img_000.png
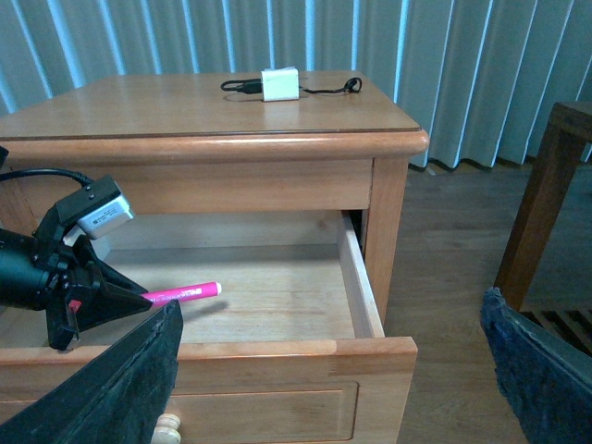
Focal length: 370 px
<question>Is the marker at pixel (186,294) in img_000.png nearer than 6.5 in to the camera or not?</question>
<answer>no</answer>
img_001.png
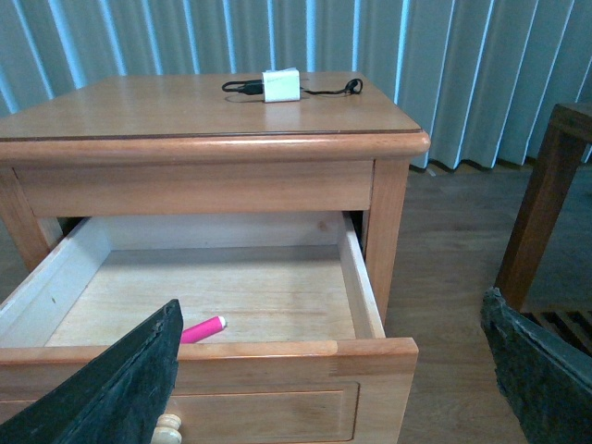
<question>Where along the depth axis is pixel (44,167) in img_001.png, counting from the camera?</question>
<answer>15 in</answer>
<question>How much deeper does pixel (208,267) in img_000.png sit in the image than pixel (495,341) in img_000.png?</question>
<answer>16 in</answer>
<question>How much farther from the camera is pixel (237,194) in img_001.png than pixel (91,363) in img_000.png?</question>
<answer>13 in</answer>
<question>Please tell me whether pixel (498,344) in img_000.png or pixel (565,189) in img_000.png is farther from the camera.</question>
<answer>pixel (565,189) in img_000.png</answer>
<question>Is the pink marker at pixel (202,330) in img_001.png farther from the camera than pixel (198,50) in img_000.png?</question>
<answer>no</answer>
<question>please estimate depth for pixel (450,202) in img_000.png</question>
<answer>49 in</answer>
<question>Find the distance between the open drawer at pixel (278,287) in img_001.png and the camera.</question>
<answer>18 in</answer>
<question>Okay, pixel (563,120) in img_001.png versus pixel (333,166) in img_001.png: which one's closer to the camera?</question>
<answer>pixel (333,166) in img_001.png</answer>
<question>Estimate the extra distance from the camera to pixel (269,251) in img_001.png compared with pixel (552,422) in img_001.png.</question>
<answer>17 in</answer>
